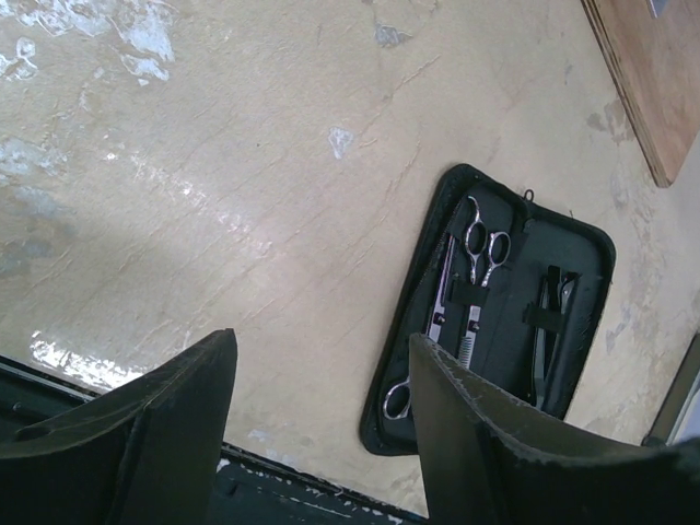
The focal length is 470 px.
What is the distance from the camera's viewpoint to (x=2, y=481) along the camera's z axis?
4.5 centimetres

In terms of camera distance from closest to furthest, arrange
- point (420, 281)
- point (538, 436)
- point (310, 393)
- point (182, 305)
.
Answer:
point (538, 436) < point (182, 305) < point (310, 393) < point (420, 281)

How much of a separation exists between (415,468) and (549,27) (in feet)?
1.173

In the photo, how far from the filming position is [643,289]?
1.796ft

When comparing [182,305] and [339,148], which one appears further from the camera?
[339,148]

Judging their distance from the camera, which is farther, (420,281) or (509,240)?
(509,240)

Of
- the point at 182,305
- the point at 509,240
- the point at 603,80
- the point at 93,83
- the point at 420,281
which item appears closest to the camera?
the point at 93,83

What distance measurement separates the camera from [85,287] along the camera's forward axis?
8.21 inches

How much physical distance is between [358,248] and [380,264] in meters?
0.021

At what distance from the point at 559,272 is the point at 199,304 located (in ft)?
0.937

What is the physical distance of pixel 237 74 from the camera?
9.10 inches

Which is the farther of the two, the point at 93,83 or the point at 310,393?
the point at 310,393

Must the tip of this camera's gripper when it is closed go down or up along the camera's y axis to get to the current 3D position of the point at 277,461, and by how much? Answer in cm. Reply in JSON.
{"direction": "down", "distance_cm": 9.7}

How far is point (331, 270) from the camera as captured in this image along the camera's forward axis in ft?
0.936

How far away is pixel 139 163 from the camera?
213mm

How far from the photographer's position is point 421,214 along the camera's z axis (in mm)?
319

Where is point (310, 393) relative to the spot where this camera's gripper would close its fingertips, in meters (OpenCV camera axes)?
(-0.016, 0.056, 0.145)

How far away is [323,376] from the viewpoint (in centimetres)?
29.6

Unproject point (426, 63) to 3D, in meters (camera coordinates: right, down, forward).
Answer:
(0.048, -0.126, 0.298)

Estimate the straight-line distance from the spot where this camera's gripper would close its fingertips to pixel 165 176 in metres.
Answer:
0.124

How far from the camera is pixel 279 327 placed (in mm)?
271

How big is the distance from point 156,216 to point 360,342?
0.151 metres

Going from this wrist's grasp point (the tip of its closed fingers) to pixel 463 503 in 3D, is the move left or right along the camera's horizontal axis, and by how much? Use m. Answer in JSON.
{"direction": "right", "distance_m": 0.029}

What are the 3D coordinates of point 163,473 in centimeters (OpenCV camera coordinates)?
(-3.5, 3.9, 8.6)

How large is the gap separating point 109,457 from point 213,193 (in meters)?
0.183

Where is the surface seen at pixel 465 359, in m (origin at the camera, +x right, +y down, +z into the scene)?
(0.088, 0.074, 0.358)

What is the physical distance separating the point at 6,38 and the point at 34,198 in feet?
0.200
